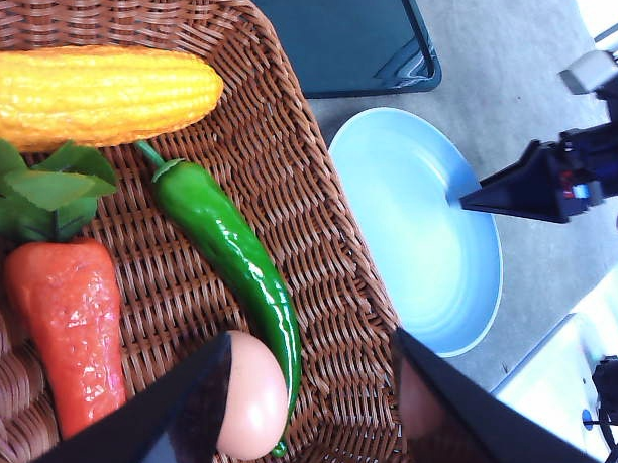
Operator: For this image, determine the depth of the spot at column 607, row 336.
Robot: Depth: 53.4 cm.
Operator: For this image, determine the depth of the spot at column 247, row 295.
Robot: Depth: 25.0 cm.
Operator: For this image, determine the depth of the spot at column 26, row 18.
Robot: Depth: 21.1 cm.
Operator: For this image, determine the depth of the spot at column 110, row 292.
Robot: Depth: 19.7 cm.
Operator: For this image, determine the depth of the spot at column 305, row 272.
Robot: Depth: 27.7 cm.
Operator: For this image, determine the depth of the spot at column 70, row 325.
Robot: Depth: 18.5 cm.
